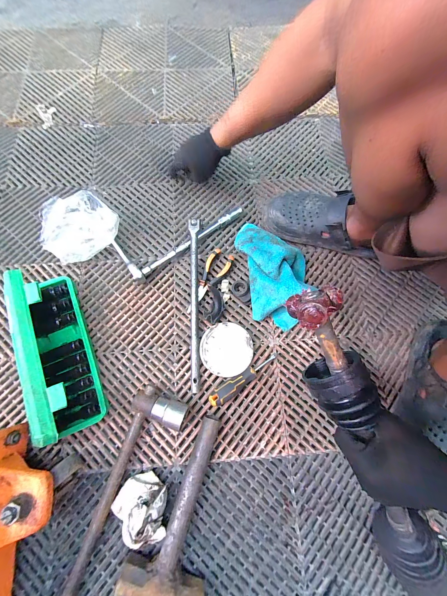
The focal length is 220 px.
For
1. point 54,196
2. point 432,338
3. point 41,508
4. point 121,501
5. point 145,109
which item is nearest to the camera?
point 41,508

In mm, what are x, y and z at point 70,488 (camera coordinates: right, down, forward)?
(-259, 322, 373)

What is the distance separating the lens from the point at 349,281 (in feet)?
1.604

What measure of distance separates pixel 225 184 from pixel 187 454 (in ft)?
1.942

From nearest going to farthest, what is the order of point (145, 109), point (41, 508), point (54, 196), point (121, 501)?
point (41, 508) < point (121, 501) < point (54, 196) < point (145, 109)

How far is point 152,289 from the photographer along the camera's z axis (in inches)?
18.72

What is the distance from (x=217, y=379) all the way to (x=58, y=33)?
1.099m

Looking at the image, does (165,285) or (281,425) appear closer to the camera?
(281,425)

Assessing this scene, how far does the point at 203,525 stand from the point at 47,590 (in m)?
0.256

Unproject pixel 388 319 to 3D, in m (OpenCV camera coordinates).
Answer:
(0.350, 0.045, 0.467)

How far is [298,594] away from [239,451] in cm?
21.5

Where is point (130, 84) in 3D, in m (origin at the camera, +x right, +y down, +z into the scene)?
(-0.266, -0.610, 0.631)

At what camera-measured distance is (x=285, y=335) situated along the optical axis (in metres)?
0.455

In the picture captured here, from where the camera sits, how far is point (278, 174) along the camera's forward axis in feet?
1.857

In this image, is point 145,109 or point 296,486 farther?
point 145,109

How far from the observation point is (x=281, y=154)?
58.3cm

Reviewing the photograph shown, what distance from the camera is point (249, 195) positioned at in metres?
0.548

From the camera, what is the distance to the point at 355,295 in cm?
48.0

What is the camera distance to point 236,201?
54.1 cm

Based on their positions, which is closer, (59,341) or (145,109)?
(59,341)

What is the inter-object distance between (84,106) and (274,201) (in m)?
0.606

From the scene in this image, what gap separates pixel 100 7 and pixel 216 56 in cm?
45.2

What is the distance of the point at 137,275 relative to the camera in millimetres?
454
